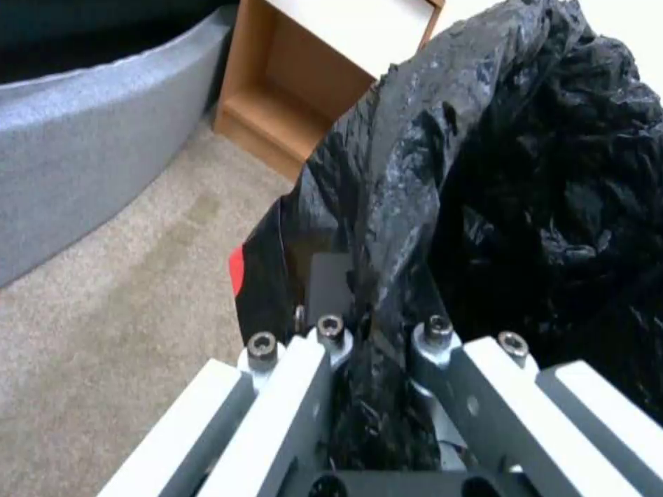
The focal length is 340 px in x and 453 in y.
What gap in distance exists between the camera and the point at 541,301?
0.21 meters

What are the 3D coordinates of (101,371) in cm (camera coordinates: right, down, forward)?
(-28.3, 11.4, 41.7)

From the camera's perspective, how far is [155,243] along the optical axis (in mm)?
572

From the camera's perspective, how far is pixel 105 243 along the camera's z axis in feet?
1.73

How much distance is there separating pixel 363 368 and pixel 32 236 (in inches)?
19.75

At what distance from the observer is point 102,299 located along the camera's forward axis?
472 mm

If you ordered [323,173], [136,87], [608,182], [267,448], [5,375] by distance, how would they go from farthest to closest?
1. [136,87]
2. [5,375]
3. [608,182]
4. [323,173]
5. [267,448]

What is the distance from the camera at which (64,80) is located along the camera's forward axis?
0.39 m

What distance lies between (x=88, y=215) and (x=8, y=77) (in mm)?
182

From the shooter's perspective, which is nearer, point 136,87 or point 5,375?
point 5,375

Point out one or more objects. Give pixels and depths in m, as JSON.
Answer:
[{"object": "black bag", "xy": [387, 206], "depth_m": 0.107}]

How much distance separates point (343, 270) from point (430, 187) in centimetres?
3.5

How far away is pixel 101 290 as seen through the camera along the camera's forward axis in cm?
47.8

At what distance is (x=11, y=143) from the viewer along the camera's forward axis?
0.34 meters

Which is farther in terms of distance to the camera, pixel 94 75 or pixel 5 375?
pixel 94 75

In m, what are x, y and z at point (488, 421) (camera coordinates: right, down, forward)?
(0.035, 0.029, 0.076)

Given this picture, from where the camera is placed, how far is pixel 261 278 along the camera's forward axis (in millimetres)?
152

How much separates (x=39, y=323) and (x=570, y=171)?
0.55m
